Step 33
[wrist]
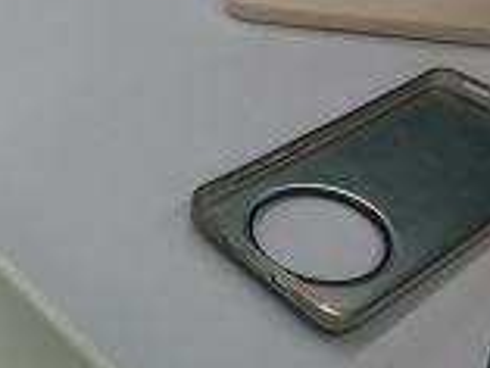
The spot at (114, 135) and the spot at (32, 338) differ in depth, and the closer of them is the spot at (32, 338).
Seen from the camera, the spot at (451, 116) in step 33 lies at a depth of three hundred forty-six millimetres.
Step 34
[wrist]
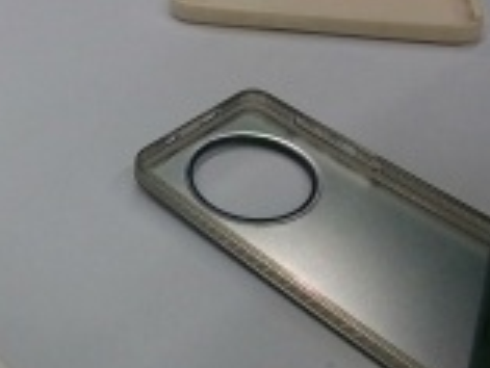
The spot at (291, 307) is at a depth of two hundred forty-nine millimetres.
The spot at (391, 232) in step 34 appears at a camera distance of two hundred eighty-five millimetres.
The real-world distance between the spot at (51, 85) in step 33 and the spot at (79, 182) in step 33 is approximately eighty millimetres.
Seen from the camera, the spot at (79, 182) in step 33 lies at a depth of two hundred eighty-seven millimetres.
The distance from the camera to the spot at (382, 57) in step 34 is three hundred eighty-seven millimetres.
